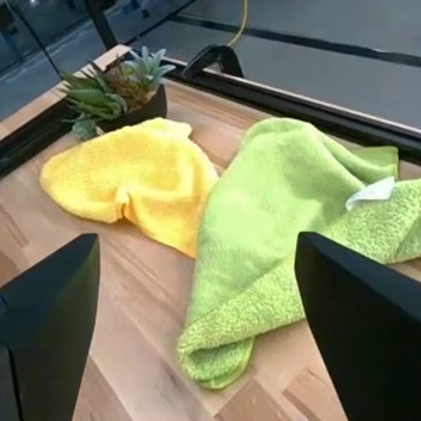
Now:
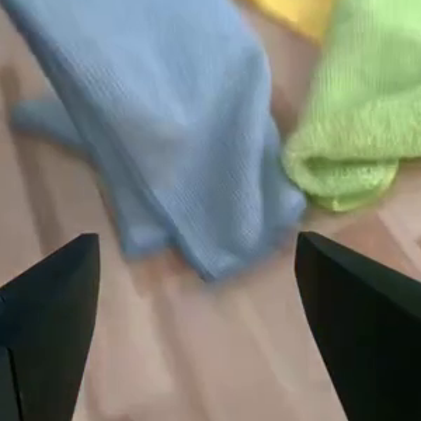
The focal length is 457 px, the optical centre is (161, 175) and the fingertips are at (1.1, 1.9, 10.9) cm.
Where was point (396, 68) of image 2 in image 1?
[242, 269]
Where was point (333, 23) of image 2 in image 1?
[199, 244]
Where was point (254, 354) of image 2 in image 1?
out of view
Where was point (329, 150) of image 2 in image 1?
[204, 342]
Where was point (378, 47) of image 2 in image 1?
[228, 257]
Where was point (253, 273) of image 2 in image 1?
out of view
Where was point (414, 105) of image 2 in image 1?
[252, 296]
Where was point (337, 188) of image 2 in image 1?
[214, 370]
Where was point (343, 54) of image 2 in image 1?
[207, 266]
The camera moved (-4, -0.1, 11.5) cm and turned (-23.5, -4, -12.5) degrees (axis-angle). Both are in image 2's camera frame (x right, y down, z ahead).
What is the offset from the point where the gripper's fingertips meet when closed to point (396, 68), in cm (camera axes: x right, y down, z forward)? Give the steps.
Same point in image 1: (242, 269)
Lens distortion: small
Corrected for the turn = (242, 269) rotated by (23.5, 4, 12.5) degrees = (273, 100)
Parallax in x = 273 - 396 = -123 px
Pixels from centre = 273 - 161 = 112 px
Depth = (focal length * move right - pixels from centre * move ahead) / parallax = (457 * (-4) - 112 * 11.5) / (-123) = (-1828 - 1288) / (-123) = -3116 / (-123) = 25.3 cm
Right of the camera = (x - centre x) * depth / focal length = (396 - 161) * 25.3 / 457 = 13.0 cm
Down from the camera = (y - centre y) * depth / focal length = (68 - 175) * 25.3 / 457 = -5.9 cm
Offset = (right, down, depth) - fingertips = (13.0, -5.9, 25.3) - (1.1, 1.9, 10.9) = (11.9, -7.8, 14.4) cm
Would the fingertips close on that exact spot? no
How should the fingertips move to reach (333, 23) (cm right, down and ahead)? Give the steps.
Same point in image 1: (199, 244)
Lens distortion: small
Corrected for the turn = (199, 244) rotated by (23.5, 4, 12.5) degrees = (237, 65)
Parallax in x = 237 - 333 = -96 px
Pixels from centre = 237 - 161 = 76 px
Depth = (focal length * move right - pixels from centre * move ahead) / parallax = (457 * (-4) - 76 * 11.5) / (-96) = (-1828 - 874) / (-96) = -2702 / (-96) = 28.1 cm
Right of the camera = (x - centre x) * depth / focal length = (333 - 161) * 28.1 / 457 = 10.6 cm
Down from the camera = (y - centre y) * depth / focal length = (23 - 175) * 28.1 / 457 = -9.3 cm
Offset = (right, down, depth) - fingertips = (10.6, -9.3, 28.1) - (1.1, 1.9, 10.9) = (9.5, -11.2, 17.2) cm
Would the fingertips close on that exact spot? no
